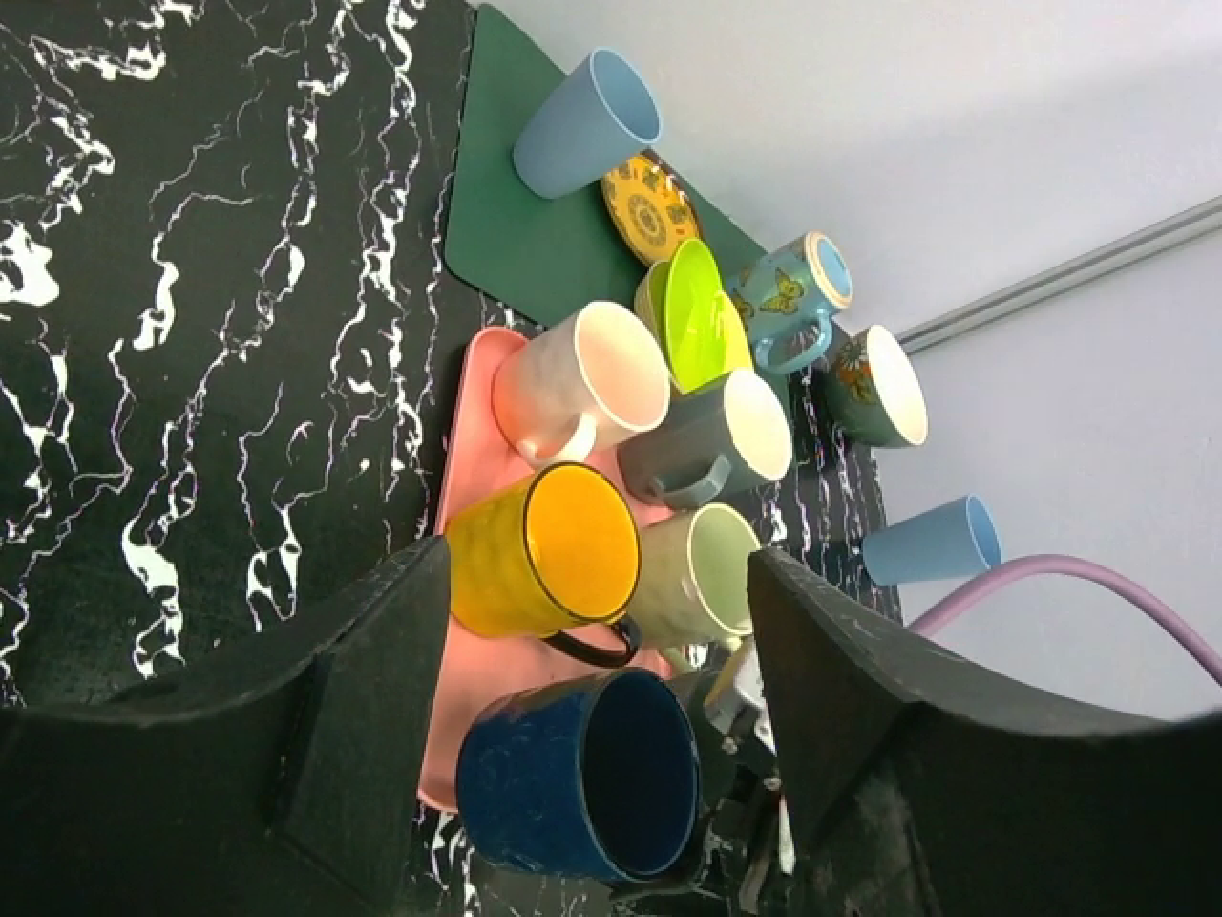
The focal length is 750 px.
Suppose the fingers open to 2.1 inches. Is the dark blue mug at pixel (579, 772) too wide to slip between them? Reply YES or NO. YES
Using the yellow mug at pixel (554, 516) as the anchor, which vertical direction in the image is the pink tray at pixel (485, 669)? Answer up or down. down
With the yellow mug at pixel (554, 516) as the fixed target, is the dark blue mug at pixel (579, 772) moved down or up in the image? up
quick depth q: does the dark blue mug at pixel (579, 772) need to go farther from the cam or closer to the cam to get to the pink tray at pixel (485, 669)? farther
